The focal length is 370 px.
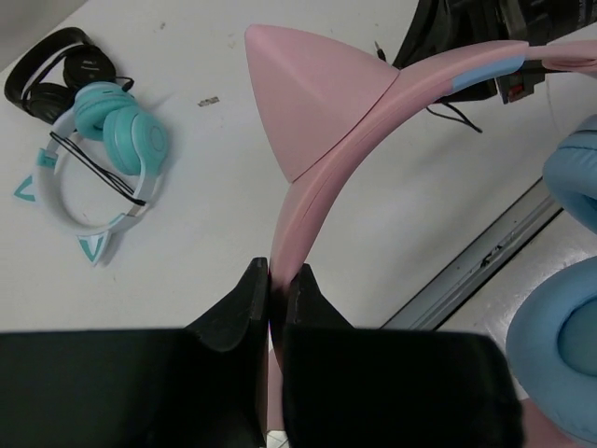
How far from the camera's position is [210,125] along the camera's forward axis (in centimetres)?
51.6

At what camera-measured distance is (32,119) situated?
0.56m

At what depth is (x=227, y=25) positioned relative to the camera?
21.78 inches

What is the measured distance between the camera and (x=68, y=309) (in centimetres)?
48.1

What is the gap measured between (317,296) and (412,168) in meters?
0.40

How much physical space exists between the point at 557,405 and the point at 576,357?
2.2cm

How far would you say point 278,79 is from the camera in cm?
11.6

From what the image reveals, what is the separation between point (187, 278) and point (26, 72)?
0.43 meters

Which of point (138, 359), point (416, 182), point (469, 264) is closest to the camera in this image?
point (138, 359)

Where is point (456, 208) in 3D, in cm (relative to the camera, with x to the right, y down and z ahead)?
(19.1, -2.3, 44.1)

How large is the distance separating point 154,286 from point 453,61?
17.80 inches

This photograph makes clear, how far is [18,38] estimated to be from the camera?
1.911ft

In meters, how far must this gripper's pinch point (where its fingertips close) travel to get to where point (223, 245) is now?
0.34

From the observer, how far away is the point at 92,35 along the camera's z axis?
0.59 metres

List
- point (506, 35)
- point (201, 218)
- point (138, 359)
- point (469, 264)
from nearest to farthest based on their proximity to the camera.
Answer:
point (138, 359), point (506, 35), point (469, 264), point (201, 218)

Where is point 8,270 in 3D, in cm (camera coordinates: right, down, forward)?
(-40.6, 6.0, 50.7)

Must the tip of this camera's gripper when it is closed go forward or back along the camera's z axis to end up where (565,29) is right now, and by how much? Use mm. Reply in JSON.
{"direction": "forward", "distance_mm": 23}

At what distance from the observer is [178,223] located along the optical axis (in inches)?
19.21

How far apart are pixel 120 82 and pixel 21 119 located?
6.65 inches

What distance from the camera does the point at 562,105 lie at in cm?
45.2

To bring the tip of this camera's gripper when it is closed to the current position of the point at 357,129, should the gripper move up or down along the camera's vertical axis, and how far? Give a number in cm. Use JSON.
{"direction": "up", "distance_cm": 4.5}

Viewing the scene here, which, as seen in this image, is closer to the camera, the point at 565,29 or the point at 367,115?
the point at 367,115

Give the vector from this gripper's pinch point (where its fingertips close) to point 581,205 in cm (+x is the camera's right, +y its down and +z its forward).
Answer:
(12.4, -2.6, 0.2)

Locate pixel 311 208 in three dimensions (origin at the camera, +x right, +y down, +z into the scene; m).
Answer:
(0.004, -0.006, 0.114)

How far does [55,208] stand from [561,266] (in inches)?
25.16

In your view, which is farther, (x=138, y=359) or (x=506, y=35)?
(x=506, y=35)

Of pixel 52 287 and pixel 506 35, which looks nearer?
pixel 506 35
